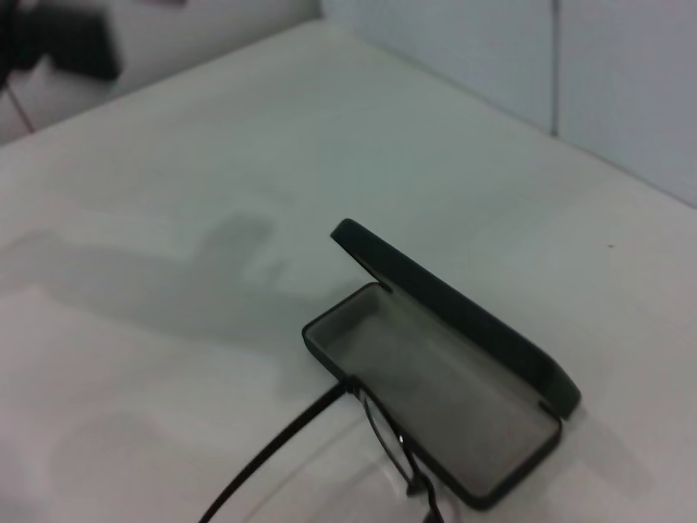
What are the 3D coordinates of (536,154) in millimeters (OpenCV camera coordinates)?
(144, -87, 528)

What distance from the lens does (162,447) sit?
1.265ft

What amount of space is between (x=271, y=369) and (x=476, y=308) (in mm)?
155

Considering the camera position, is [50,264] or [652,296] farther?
[50,264]

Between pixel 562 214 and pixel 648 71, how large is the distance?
108 millimetres

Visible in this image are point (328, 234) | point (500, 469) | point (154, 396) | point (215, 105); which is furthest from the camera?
point (215, 105)

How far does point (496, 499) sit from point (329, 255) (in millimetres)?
216

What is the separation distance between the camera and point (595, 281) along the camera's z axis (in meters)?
0.43

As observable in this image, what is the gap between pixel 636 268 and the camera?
0.43 meters

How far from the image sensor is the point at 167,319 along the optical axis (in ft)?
1.50

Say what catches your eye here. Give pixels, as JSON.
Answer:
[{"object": "glasses", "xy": [377, 429]}]

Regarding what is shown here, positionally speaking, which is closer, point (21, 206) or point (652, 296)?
point (652, 296)

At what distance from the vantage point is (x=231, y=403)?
40.1 centimetres

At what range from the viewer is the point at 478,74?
57.7cm

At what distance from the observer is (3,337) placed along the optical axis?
0.47 metres

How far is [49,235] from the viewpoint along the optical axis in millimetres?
544

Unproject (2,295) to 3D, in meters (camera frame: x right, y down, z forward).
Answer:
(-0.264, 0.024, 0.499)

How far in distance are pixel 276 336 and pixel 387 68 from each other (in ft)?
1.13
